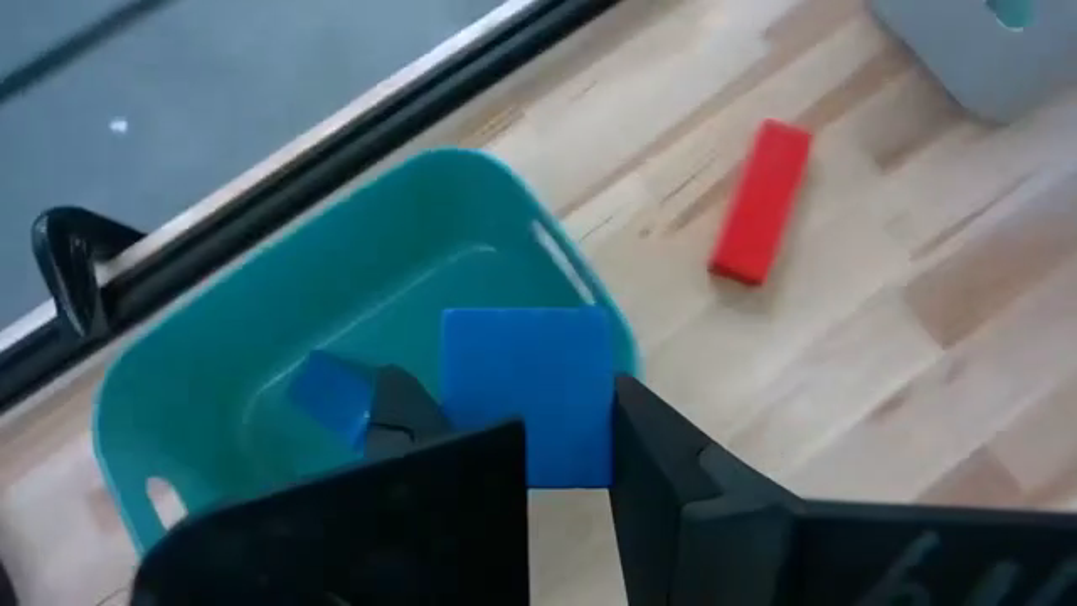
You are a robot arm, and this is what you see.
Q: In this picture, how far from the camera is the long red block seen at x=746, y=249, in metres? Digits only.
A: 0.287
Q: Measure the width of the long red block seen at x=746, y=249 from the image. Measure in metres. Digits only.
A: 0.029
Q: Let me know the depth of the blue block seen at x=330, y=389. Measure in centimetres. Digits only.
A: 28.1
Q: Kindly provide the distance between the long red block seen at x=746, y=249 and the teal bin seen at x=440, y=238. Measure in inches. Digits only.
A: 6.4
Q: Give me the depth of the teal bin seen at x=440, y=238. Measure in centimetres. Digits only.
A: 29.4
